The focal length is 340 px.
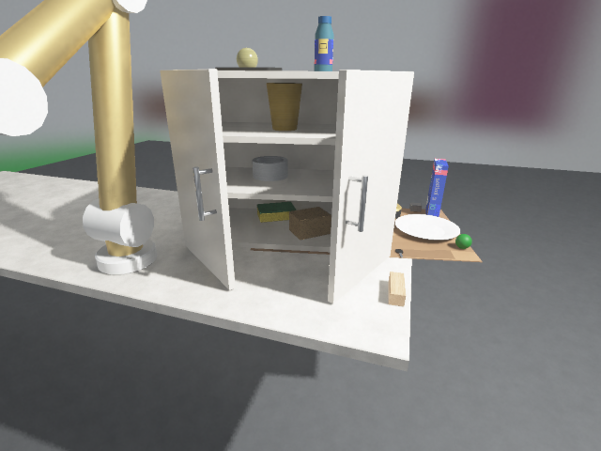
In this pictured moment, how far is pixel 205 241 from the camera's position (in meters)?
0.762

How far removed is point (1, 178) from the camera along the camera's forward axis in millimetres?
1465

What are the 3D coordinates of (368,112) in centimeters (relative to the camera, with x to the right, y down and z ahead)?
(11.7, -19.5, 58.3)

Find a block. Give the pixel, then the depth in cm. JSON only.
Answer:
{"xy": [396, 288], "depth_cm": 68.1}

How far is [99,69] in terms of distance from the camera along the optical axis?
67.5 cm

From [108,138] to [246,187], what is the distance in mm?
322

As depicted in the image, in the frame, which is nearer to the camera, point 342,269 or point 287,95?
point 342,269

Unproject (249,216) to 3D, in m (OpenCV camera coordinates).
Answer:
(-0.159, -0.028, 1.054)

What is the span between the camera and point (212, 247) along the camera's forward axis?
0.731 metres

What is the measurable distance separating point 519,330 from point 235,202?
154.7 centimetres

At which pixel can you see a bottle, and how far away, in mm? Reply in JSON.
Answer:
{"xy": [324, 45], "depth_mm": 765}

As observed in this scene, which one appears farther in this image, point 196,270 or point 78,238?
point 78,238

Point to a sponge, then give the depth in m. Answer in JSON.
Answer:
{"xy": [274, 211], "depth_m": 1.007}

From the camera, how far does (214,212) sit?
0.660 m

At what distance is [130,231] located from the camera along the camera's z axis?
754mm

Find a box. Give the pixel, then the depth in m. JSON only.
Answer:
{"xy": [437, 187], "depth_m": 1.030}

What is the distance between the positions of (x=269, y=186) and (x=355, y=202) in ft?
1.039

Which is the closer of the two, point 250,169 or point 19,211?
point 250,169

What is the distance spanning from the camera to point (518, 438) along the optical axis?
1.182 m

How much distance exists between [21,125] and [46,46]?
5.62 inches

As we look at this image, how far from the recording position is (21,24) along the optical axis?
20.20 inches
